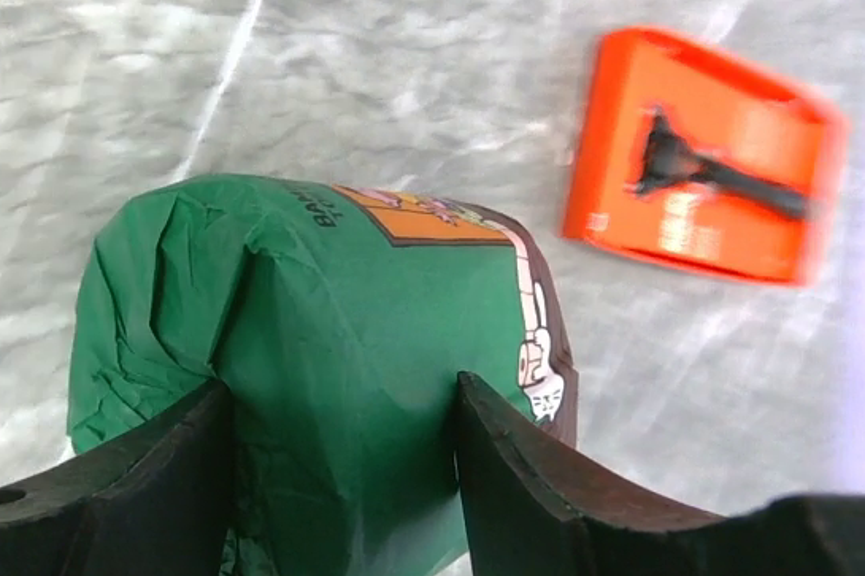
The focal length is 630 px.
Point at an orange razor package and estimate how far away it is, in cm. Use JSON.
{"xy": [711, 156], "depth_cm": 31.8}
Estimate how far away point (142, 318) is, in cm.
13.6
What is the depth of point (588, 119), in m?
0.293
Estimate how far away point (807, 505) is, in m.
0.033
